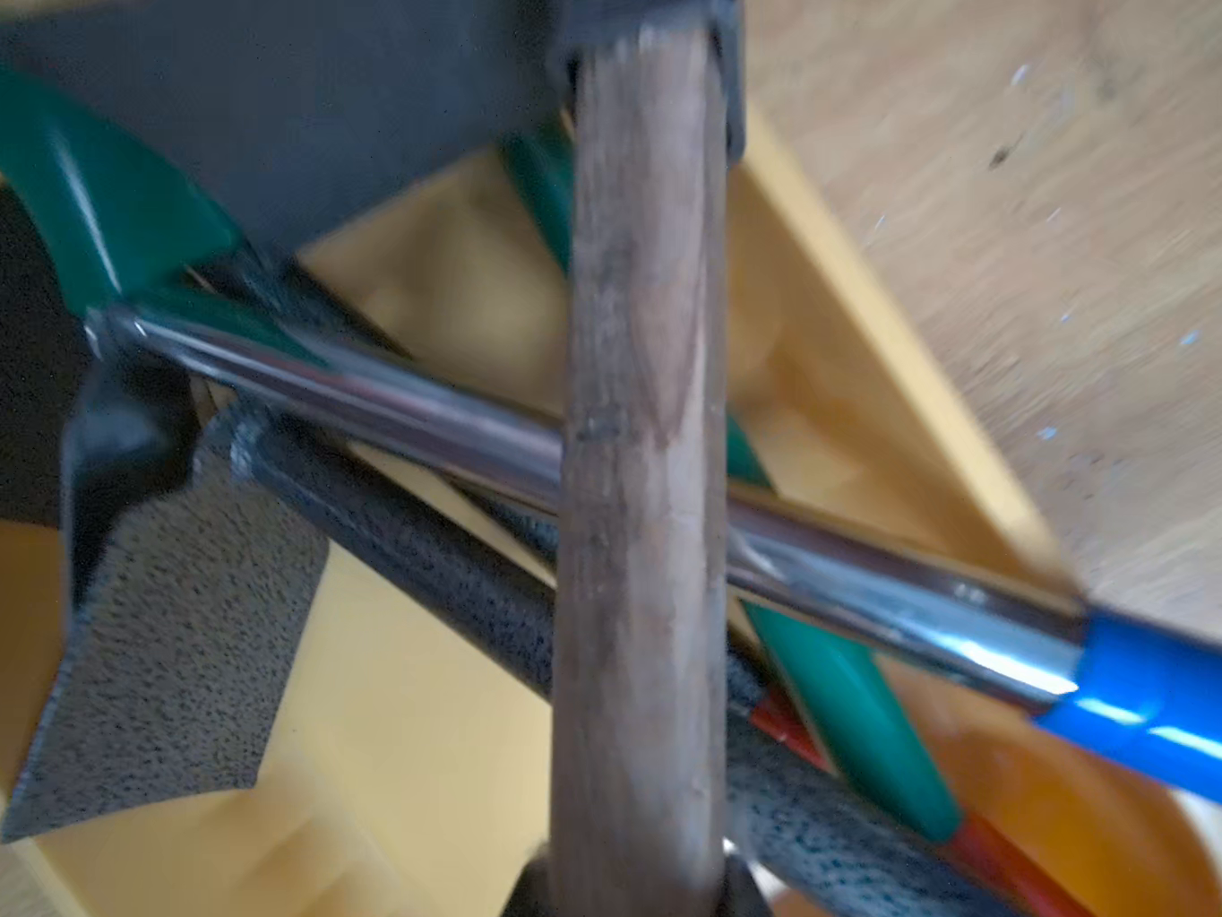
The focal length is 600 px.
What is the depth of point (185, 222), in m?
0.132
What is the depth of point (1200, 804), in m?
0.128
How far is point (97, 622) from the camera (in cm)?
15.1
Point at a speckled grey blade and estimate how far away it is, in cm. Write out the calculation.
Position in the image: (157, 719)
Edges: (79, 612), (283, 687)
Size in the image = √((283 − 79)² + (687 − 612)²) = 217 px
Actual size ≈ 6.7 cm
Distance = focal length × actual size ÷ size in the image = 600 × 6.7 ÷ 217 = 18.5 cm
